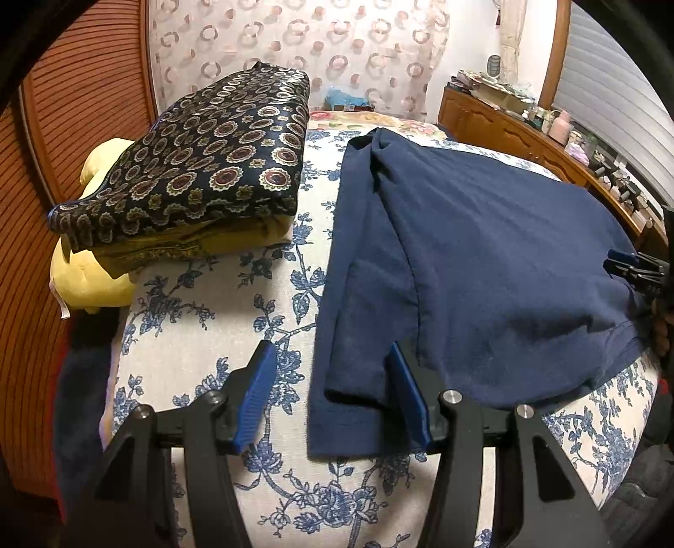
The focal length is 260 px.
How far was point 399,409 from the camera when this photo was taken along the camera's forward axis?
0.106 metres

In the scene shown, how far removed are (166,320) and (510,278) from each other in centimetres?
22.3

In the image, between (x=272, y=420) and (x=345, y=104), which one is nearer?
(x=272, y=420)

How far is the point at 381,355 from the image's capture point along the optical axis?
0.119 meters

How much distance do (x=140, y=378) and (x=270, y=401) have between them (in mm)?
76

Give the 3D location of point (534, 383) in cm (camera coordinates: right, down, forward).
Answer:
(11.3, 5.8, 10.4)

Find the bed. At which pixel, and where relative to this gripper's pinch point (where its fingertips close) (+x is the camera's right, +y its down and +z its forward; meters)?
(198,329), offset (-0.076, -0.007, -0.002)

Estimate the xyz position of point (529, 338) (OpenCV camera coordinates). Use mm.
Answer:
(117, 35, 121)

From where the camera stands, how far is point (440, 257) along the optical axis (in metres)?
0.156

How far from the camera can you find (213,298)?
0.467 feet

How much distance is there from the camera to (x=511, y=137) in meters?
1.196

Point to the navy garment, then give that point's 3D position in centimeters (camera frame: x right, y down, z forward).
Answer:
[485,261], at (10.4, -1.2, 15.7)

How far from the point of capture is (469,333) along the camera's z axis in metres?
0.125

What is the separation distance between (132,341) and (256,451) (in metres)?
0.096

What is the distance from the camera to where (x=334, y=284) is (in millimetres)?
153

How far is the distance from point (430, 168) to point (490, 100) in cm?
188.3

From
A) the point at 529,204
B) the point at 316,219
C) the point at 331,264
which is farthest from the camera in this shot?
the point at 529,204

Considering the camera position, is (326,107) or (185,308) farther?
(326,107)

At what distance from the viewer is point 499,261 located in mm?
159
